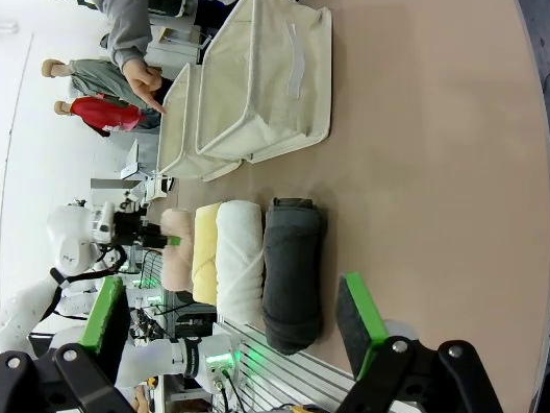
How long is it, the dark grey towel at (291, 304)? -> ~21.0 centimetres.
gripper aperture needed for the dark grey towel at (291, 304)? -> ~7.2 centimetres.
